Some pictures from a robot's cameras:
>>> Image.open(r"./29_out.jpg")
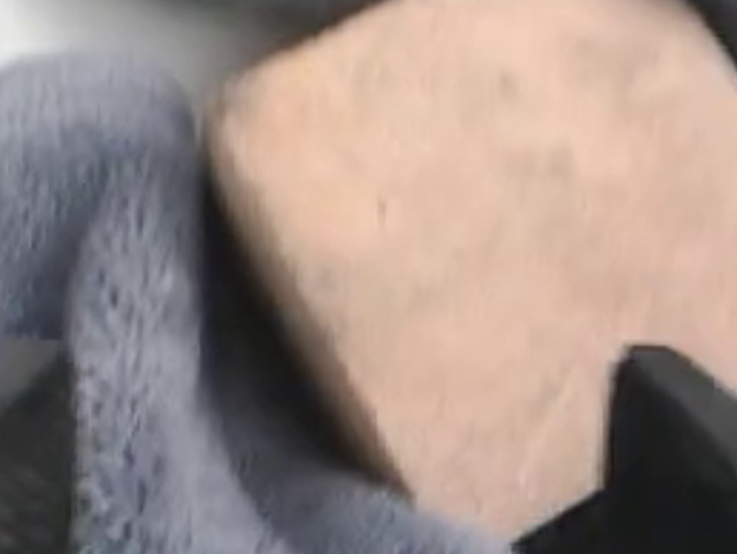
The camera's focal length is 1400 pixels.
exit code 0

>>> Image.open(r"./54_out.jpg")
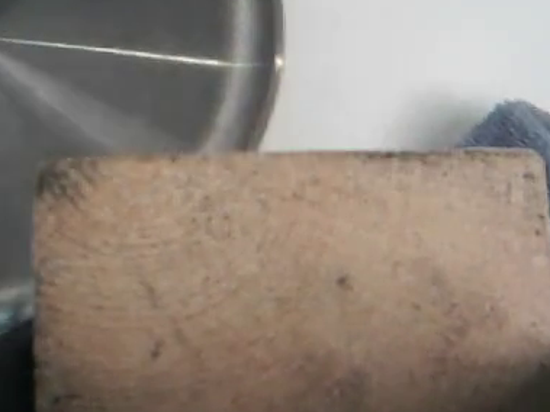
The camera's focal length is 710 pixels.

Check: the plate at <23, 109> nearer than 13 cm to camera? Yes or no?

No.

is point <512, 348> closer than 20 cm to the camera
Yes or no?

Yes.

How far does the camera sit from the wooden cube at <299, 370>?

Approx. 10.5 cm.

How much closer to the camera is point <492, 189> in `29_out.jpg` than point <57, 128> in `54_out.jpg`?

7.7 cm.

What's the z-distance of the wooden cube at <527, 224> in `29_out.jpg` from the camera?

Approx. 21.5 cm.

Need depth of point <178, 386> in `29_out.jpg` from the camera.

Approx. 21.2 cm.

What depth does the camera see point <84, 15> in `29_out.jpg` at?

Approx. 29.1 cm.

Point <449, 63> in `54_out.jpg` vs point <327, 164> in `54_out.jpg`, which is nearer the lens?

Point <327, 164> in `54_out.jpg`.

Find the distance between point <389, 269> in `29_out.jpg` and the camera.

Approx. 21.1 cm.

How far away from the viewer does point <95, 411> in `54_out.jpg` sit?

Approx. 10.2 cm.

